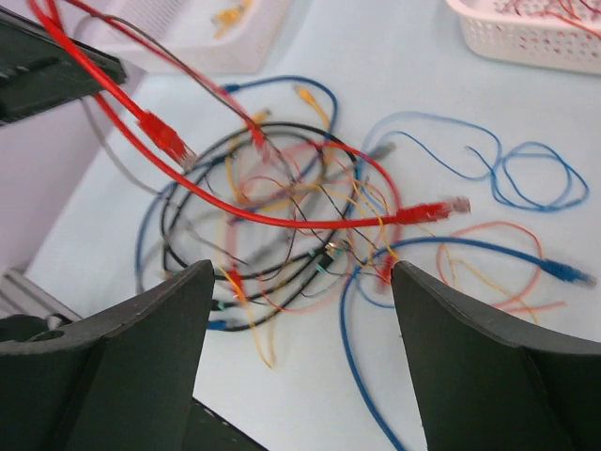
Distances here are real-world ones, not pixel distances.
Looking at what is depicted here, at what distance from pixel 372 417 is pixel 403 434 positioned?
0.03m

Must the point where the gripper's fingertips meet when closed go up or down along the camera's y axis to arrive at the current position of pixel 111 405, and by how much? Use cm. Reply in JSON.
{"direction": "down", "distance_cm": 1.9}

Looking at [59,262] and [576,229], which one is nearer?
[576,229]

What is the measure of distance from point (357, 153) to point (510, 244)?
20.7 cm

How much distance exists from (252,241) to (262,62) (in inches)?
12.42

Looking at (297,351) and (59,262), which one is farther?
(59,262)

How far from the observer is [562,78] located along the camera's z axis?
0.42 metres

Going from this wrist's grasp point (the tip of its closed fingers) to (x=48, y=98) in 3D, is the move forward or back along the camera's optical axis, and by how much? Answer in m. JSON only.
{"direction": "forward", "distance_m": 0.069}

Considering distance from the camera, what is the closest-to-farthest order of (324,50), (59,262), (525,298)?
(525,298) < (324,50) < (59,262)

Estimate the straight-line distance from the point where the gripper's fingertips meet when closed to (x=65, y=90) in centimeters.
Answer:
19.0

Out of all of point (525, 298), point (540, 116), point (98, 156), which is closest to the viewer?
point (525, 298)

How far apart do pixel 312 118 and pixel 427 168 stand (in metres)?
0.19

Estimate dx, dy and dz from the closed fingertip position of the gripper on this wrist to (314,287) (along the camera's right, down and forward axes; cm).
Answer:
(1.2, 5.4, 28.4)

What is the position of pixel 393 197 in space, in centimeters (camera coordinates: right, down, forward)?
(10.7, -3.6, 44.0)

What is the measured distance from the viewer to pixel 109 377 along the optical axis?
72 mm

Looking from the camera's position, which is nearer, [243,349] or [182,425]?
[182,425]

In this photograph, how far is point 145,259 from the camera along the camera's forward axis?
0.55m

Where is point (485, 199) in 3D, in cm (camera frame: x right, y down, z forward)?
(19.9, -3.1, 40.0)

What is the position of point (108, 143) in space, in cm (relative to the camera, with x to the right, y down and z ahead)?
(-37.7, -16.2, 69.9)

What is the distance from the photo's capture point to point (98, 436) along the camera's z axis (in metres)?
0.07

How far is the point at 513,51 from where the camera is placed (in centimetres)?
42.0

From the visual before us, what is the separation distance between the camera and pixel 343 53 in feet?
1.83

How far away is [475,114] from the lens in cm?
44.2

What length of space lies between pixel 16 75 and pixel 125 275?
39.9 centimetres

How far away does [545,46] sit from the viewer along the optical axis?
0.39 metres

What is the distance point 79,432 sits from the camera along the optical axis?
0.07m

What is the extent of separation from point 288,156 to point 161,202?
225mm
